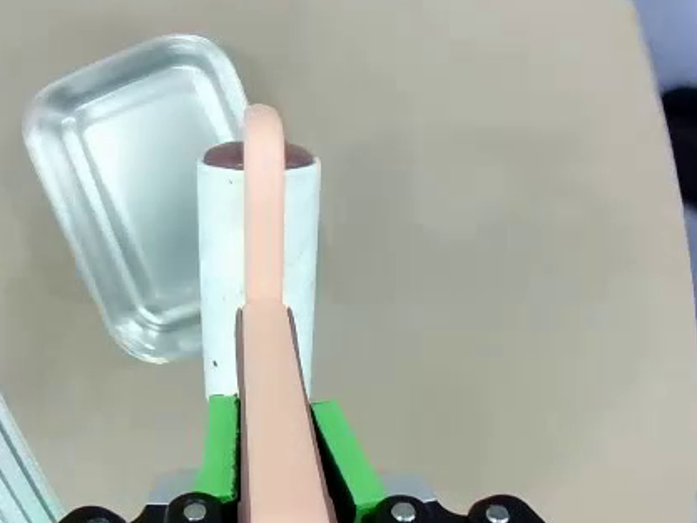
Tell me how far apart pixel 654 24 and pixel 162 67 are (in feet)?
4.893

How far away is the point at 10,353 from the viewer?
1.296 feet

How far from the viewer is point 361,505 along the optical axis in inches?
4.21

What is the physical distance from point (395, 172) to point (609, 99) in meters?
0.201

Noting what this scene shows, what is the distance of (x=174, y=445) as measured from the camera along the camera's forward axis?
43.6 centimetres

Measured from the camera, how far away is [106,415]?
0.419 metres

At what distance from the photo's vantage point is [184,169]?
0.400 metres

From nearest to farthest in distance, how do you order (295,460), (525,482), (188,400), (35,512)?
1. (295,460)
2. (188,400)
3. (525,482)
4. (35,512)

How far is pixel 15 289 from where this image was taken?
1.274ft

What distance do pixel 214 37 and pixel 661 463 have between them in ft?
1.901

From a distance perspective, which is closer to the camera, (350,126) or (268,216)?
(268,216)

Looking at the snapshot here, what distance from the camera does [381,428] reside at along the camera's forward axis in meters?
0.471

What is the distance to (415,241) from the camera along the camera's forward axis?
44.9 centimetres

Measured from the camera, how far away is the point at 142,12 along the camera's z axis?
1.235ft

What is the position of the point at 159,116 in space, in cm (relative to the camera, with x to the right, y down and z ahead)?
(-12.7, -10.0, 39.1)

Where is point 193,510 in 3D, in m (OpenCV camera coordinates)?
(-0.027, 0.044, 0.098)

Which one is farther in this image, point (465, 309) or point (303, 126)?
point (465, 309)

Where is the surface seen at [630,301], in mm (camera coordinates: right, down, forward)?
(254, 33, 505)

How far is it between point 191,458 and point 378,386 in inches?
6.15

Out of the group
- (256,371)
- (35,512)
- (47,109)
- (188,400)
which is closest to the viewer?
(256,371)

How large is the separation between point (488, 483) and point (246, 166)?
430mm

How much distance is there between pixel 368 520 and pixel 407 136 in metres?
0.358

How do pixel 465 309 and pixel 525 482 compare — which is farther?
pixel 525 482
